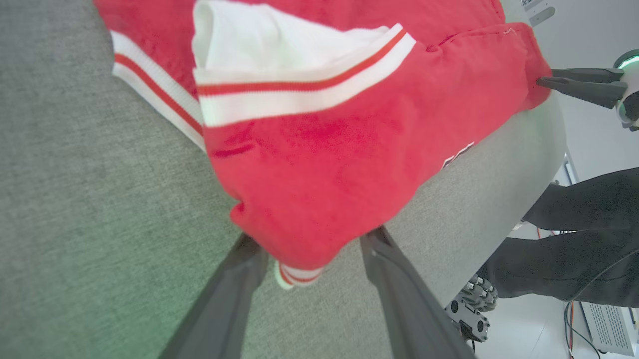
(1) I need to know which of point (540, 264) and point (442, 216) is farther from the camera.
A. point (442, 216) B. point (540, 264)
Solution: B
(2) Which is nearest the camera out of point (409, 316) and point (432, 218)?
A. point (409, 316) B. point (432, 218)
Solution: A
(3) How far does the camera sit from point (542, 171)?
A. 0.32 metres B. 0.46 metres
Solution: A
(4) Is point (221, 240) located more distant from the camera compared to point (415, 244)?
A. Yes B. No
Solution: B
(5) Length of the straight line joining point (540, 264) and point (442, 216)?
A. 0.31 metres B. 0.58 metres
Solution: B
